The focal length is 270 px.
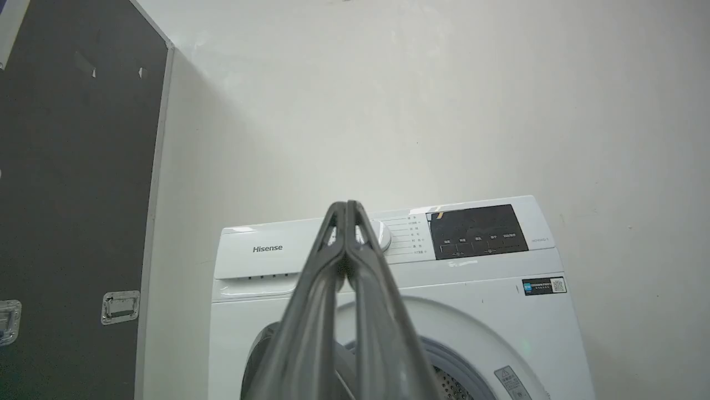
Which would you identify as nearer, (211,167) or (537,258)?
(537,258)

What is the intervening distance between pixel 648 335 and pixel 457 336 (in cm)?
95.3

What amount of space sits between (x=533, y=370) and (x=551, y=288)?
4.95 inches

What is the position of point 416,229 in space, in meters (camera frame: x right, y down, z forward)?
(0.114, 0.064, 0.485)

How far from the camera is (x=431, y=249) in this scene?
0.463 m

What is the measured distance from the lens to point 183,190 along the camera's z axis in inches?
35.23

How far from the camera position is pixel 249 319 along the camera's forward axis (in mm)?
446

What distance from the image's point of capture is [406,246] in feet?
1.548

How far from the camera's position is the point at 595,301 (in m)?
0.834

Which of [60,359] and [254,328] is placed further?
[60,359]

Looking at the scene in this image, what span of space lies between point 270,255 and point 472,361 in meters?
0.373

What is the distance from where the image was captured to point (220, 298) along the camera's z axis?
1.511 feet

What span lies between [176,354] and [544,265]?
1194 mm

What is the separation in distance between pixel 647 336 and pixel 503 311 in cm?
90.8

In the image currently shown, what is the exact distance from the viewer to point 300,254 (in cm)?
46.8

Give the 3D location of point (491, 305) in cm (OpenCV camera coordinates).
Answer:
(21.8, 17.6, 41.8)

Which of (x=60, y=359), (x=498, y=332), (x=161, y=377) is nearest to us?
(x=498, y=332)

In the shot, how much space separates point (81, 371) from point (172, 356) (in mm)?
261

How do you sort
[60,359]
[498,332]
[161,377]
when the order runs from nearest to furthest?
[498,332] → [60,359] → [161,377]

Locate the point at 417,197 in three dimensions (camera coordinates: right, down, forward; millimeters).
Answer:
(201, 12, 833)

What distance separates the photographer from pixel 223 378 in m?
0.422

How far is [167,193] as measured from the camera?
89.6cm

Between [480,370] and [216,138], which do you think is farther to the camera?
[216,138]
